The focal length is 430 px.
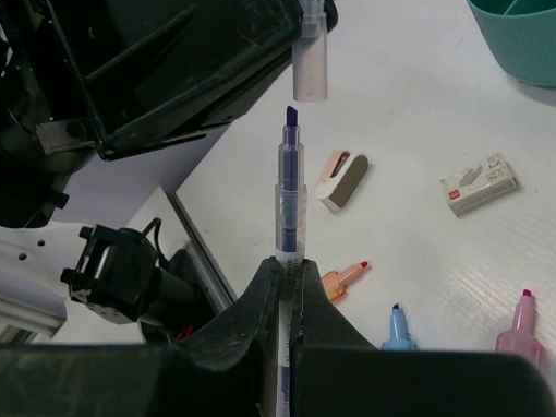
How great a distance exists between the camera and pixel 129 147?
0.16m

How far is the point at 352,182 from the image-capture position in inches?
17.47

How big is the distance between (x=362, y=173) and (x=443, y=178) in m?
0.09

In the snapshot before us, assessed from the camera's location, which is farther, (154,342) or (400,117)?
(154,342)

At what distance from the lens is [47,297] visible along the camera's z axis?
75.3 centimetres

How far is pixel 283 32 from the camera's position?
111 mm

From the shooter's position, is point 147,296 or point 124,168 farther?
point 124,168

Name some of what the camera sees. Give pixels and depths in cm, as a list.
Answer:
- upright pen (290, 192): 13.3 cm

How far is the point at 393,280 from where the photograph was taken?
363 millimetres

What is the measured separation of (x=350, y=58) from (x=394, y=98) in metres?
0.13

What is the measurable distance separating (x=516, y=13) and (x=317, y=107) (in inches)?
11.65

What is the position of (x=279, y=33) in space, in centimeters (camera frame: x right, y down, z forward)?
(0.0, -4.6, 11.2)

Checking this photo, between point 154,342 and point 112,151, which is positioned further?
point 154,342

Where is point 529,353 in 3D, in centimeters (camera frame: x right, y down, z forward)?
(15.9, 9.2, 25.7)

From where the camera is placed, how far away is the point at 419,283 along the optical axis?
346mm

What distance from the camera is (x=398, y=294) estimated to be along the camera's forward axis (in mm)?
353

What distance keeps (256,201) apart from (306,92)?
440 mm

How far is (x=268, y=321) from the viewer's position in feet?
0.30
